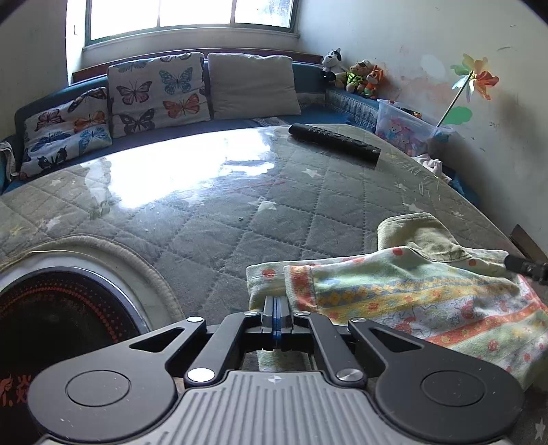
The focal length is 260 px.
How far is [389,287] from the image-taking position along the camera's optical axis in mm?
162

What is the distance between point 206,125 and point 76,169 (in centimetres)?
119.0

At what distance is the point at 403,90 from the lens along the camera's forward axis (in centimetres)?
134.0

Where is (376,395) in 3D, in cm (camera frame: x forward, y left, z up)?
(4.9, -2.4, -3.7)

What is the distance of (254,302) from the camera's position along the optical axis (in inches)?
6.55

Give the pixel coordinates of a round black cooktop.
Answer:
(51, 318)

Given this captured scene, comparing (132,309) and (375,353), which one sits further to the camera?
(132,309)

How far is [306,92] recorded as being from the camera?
166.6 centimetres

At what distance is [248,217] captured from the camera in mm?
245

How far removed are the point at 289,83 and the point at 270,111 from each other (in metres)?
0.270

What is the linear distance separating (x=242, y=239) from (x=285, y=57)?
1.762 m

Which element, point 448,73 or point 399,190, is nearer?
point 399,190

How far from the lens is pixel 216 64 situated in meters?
1.281

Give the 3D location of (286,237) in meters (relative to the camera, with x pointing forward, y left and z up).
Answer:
(0.231, -0.009, 0.003)

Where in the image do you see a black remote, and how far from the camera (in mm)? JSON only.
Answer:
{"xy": [334, 137], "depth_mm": 394}

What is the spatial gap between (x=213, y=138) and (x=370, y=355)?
0.396 m

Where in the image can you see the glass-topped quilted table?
(240, 212)

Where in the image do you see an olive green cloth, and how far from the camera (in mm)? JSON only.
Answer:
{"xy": [425, 236], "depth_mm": 226}

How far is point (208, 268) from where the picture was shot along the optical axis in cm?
19.5

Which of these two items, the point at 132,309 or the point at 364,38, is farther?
the point at 364,38

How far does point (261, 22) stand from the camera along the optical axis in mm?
1851
